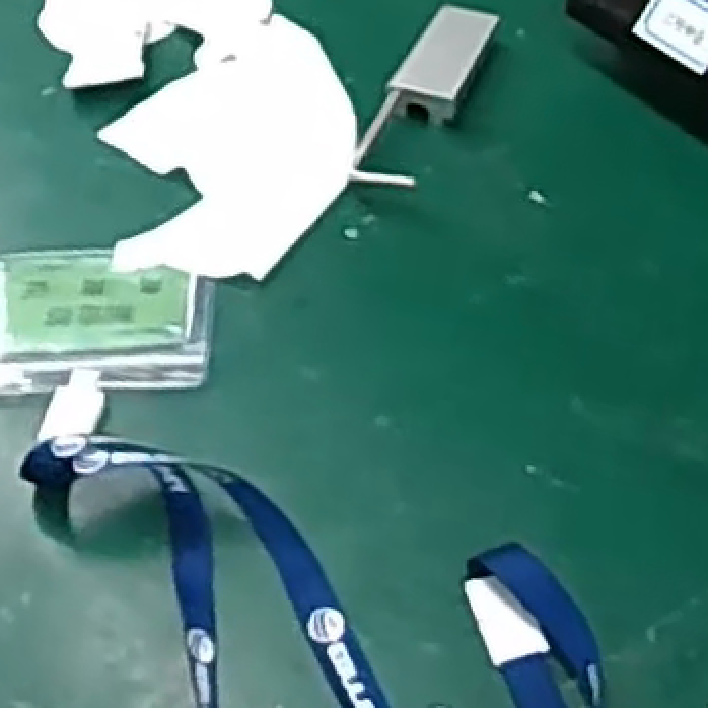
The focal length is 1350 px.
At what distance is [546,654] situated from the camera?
18.69 inches

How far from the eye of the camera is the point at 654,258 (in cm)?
60.4

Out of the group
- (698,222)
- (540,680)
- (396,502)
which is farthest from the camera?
(698,222)

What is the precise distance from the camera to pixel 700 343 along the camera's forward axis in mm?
574

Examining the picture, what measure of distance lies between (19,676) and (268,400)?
0.145 meters

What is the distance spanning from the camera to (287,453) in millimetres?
540

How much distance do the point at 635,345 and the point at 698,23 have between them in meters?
0.167

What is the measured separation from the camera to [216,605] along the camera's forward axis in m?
0.497

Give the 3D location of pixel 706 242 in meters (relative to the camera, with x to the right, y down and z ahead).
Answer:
(0.161, -0.051, 0.610)

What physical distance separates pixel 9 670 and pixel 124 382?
0.129m

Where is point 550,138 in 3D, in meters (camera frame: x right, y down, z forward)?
(0.098, -0.107, 0.662)

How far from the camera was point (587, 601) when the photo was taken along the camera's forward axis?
1.627ft

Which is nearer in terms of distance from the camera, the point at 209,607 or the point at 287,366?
the point at 209,607

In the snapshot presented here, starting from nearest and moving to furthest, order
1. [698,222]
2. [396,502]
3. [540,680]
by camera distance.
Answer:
[540,680], [396,502], [698,222]

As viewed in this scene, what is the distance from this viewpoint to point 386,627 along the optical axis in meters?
0.492

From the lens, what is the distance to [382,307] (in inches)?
23.03

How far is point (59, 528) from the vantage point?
20.57 inches

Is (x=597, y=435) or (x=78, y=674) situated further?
(x=597, y=435)

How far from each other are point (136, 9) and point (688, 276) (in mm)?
329

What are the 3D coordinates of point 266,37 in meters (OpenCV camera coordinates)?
(-0.046, -0.167, 0.702)

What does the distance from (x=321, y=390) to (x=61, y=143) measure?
20.5 cm

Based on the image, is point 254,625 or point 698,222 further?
point 698,222

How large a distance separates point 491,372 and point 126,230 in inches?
7.28
